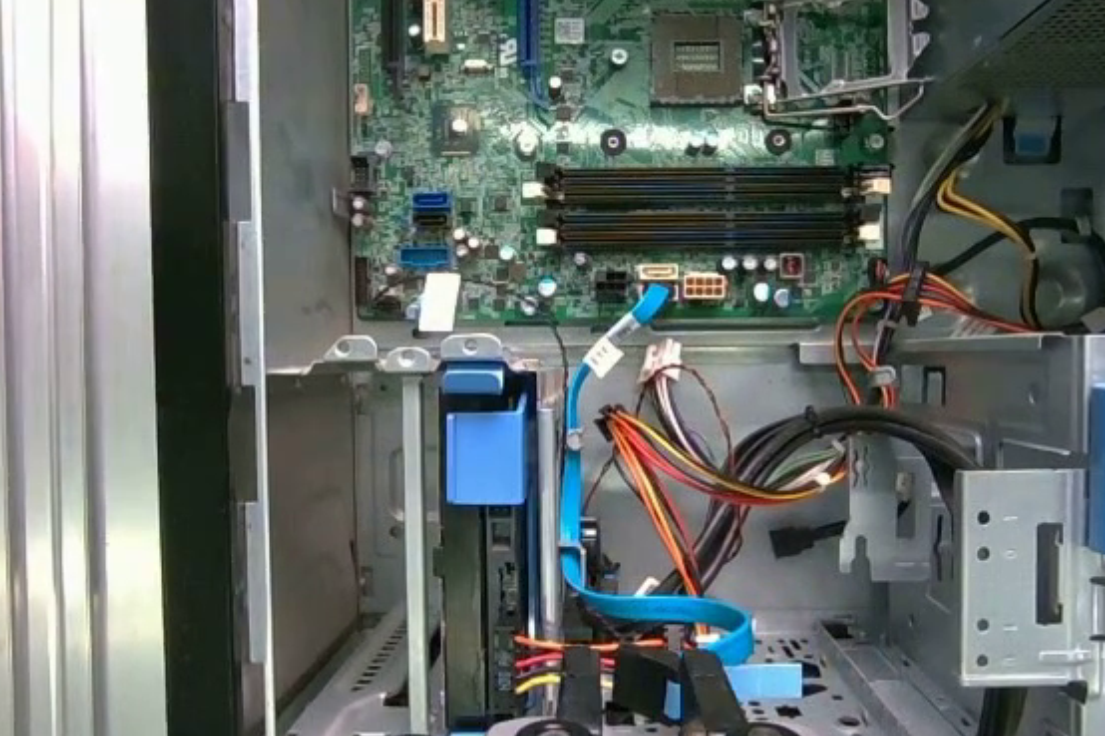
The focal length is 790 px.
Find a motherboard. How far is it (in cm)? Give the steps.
Pixel: (621, 90)
Edge pixels: (352, 108), (886, 108)
Span in the image = 886 - 352 = 534 px
Real span ≈ 24.3 cm
Distance = focal length * real span / span in the image = 790 * 24.3 / 534 = 35.9 cm
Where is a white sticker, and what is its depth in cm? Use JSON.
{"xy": [439, 296], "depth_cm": 30.8}
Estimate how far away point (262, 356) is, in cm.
21.8
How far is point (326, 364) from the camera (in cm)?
23.1
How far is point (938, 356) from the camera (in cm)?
31.2
